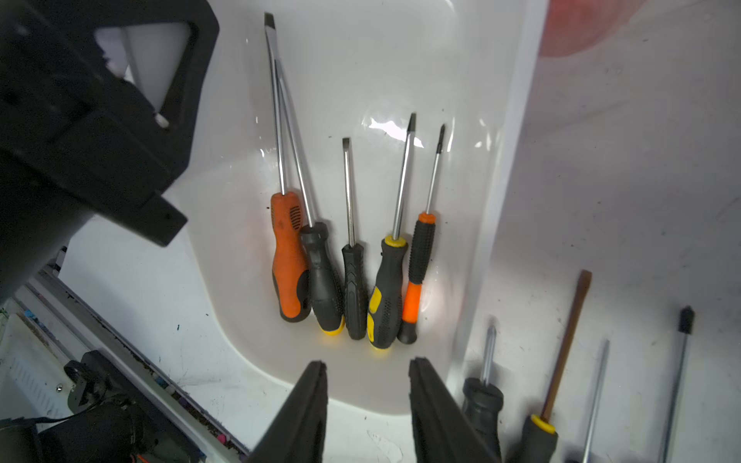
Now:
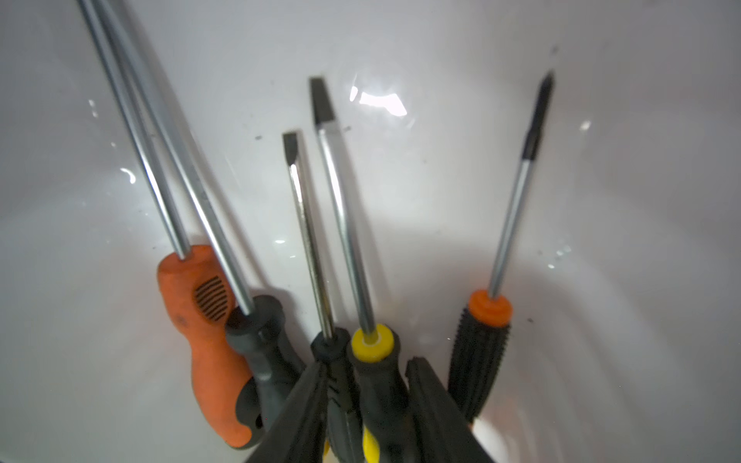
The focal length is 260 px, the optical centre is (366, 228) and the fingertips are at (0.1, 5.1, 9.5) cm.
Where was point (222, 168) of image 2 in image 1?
[309, 151]
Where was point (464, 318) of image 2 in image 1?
[417, 224]
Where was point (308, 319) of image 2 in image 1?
[339, 237]
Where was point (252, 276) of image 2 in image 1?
[313, 210]
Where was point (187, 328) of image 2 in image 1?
[282, 229]
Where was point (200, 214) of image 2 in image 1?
[296, 173]
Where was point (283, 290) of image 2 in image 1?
[327, 220]
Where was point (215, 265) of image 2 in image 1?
[298, 200]
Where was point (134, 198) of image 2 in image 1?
[259, 165]
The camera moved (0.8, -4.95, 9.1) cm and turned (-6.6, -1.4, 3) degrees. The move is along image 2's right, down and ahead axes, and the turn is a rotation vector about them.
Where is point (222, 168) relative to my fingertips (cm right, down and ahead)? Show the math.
Same point in image 1: (309, 151)
Lens distortion: small
With the camera's turn undone = (309, 151) rotated by (6.6, 1.4, -3) degrees = (309, 121)
Parallax in x = 309 - 222 = 87 px
Pixels from centre = 309 - 366 = -57 px
Depth = (focal length · move right - pixels from centre · move ahead) / parallax = (260 · 0.8 - (-57) · 9.1) / 87 = (208 - (-518.7)) / 87 = 726.7 / 87 = 8.4 cm
Right of the camera = (x - centre x) · depth / focal length = (222 - 366) · 8.4 / 260 = -4.7 cm
Down from the camera = (y - centre y) · depth / focal length = (168 - 228) · 8.4 / 260 = -1.9 cm
Offset = (right, down, depth) - fingertips = (-4.7, -1.9, 8.4) - (0.1, 5.1, 9.5) = (-4.8, -7.0, -1.1) cm
Would the fingertips close on that exact spot? no
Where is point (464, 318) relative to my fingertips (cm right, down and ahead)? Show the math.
Same point in image 1: (417, 224)
Lens distortion: small
With the camera's turn undone = (417, 224) rotated by (6.6, 1.4, -3) degrees = (423, 191)
Parallax in y = 191 - 318 = -127 px
Pixels from centre = 191 - 228 = -37 px
Depth = (focal length · move down - pixels from centre · move ahead) / parallax = (260 · (-4.95) - (-37) · 9.1) / (-127) = (-1287 - (-336.7)) / (-127) = -950.3 / (-127) = 7.5 cm
Right of the camera ≈ 2.8 cm
Down from the camera ≈ 2.4 cm
Offset = (right, down, depth) - fingertips = (2.8, 2.4, 7.5) - (0.1, 5.1, 9.5) = (2.7, -2.7, -2.0) cm
Would the fingertips close on that exact spot? no
